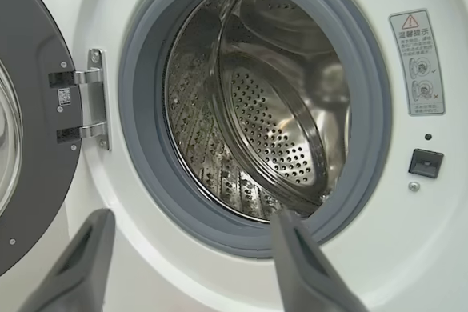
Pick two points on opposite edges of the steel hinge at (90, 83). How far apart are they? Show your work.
True span ≈ 11.7 cm
Edge pixels: (88, 51), (94, 138)
Apparent span = √((94 - 88)² + (138 - 51)²) = 87 px
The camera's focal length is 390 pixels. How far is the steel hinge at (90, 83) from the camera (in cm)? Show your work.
Distance from the camera = focal length · true span / apparent span = 390 · 11.7 / 87 = 52.4 cm
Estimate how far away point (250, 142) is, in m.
0.791
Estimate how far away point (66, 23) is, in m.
0.507
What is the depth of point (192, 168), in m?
0.593
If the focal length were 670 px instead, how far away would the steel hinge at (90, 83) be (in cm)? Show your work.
Distance from the camera = focal length · true span / apparent span = 670 · 11.7 / 87 = 90.1 cm
